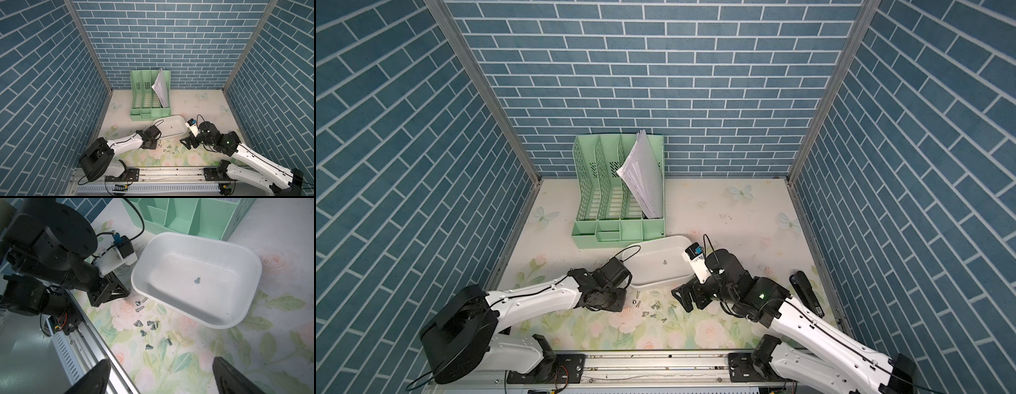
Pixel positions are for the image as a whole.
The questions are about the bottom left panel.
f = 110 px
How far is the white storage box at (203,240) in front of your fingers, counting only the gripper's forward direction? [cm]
20.9 cm
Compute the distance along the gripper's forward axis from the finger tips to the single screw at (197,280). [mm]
209 mm
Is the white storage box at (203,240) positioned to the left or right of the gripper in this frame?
right
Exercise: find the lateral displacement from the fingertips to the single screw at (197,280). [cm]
9.8 cm to the right
